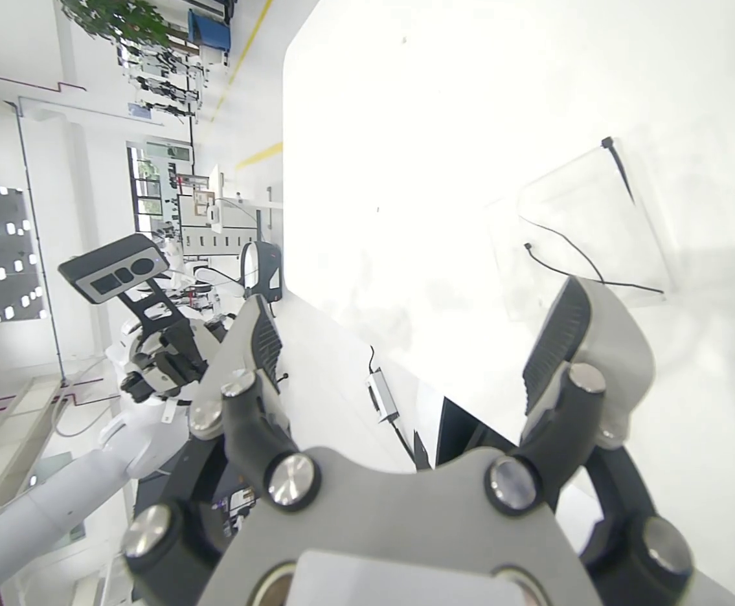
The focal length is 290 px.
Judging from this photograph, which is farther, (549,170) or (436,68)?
(436,68)

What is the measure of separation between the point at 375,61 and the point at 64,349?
7364 mm

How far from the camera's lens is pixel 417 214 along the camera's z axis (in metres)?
0.338

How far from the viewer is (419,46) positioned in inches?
11.86

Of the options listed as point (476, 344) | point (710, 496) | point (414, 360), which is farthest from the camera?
point (414, 360)

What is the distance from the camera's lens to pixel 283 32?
99.84 inches

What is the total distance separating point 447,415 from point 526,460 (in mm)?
720

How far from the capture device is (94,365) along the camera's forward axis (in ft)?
19.117

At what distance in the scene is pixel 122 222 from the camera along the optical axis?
567.8 centimetres

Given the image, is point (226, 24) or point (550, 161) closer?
point (550, 161)

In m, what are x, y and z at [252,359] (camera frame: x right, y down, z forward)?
(-0.034, 0.016, 0.095)

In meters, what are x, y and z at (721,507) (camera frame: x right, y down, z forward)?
(0.197, 0.114, 0.145)

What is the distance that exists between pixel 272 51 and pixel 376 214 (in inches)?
139.47

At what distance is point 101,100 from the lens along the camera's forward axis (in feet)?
16.655

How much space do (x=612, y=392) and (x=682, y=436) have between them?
160 mm

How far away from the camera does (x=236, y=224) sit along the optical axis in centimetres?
343.4

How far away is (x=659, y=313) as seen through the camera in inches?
6.11

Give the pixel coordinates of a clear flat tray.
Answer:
(652, 228)
